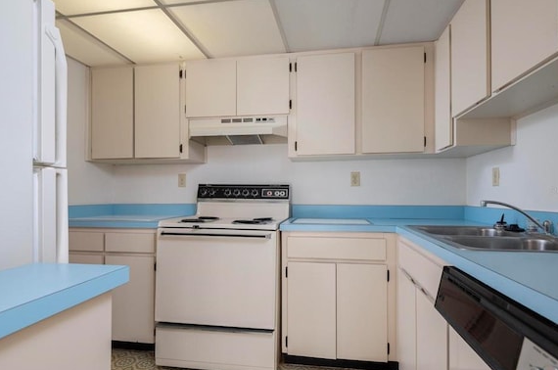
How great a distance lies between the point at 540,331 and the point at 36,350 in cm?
93

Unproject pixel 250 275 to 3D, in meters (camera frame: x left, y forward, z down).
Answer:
(0.18, 1.83, 0.56)

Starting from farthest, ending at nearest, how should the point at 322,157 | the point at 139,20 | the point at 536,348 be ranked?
the point at 322,157, the point at 139,20, the point at 536,348

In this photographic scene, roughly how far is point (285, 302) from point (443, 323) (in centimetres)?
105

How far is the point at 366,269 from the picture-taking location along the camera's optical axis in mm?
1849

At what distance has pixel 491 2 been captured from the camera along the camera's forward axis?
1.29 meters

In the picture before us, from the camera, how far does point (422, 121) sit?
2038mm

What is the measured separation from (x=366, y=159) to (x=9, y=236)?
6.93 ft

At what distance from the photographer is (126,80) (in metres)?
2.38

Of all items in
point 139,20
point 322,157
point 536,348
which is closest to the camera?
point 536,348

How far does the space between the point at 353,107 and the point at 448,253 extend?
4.46 ft

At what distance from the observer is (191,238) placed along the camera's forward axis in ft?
6.24

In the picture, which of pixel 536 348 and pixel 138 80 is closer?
pixel 536 348

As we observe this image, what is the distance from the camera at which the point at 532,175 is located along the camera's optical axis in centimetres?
152

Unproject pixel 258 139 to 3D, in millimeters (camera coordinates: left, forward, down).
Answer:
(163, 2379, -362)

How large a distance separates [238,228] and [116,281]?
1.13 metres

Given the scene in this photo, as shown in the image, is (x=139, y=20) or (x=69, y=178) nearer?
(x=139, y=20)

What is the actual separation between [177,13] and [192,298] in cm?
172

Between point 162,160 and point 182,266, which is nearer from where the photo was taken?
point 182,266

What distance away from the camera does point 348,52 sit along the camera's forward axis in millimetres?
2120

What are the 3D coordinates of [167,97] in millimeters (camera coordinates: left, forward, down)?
(874, 2325, -686)

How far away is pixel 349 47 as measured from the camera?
2.12 metres

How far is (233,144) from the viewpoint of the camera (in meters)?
2.50
